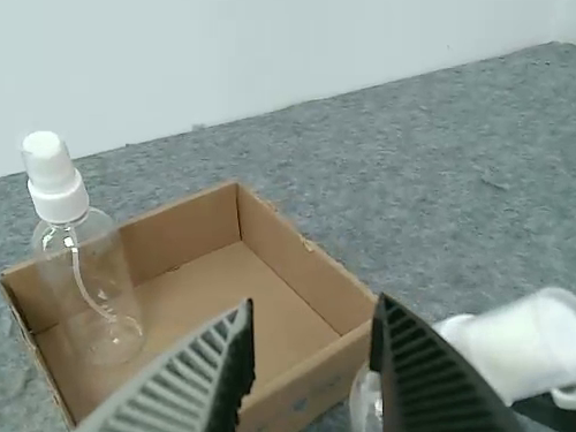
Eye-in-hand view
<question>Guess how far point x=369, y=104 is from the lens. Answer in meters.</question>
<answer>0.574 meters or so.</answer>
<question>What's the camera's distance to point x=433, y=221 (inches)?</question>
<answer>About 16.4 inches from the camera.</answer>
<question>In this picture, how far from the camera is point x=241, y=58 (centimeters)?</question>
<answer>Roughly 51.7 centimeters.</answer>
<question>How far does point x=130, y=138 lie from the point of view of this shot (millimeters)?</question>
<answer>Depth: 510 millimeters.</answer>
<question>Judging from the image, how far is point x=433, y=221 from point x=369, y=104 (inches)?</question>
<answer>~8.1 inches</answer>
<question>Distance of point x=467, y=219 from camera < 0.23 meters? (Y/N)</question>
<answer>N</answer>
